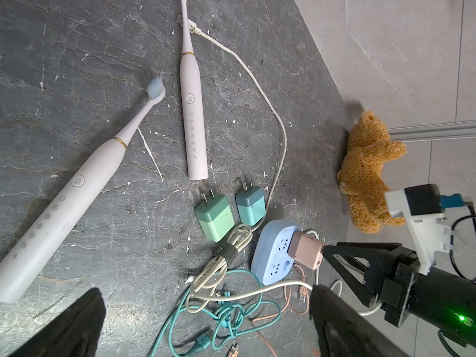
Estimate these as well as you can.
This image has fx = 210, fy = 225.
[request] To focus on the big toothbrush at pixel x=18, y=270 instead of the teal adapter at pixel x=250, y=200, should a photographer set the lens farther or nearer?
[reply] nearer
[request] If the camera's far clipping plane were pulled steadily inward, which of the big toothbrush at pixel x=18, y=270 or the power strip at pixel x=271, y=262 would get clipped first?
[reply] the power strip
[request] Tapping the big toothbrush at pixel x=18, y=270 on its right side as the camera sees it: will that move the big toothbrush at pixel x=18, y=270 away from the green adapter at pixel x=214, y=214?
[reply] yes
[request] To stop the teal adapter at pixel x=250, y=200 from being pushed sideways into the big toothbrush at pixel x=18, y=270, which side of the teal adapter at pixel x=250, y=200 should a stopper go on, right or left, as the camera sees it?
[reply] left
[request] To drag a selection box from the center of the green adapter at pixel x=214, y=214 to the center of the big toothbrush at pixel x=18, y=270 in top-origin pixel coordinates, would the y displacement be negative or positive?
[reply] positive
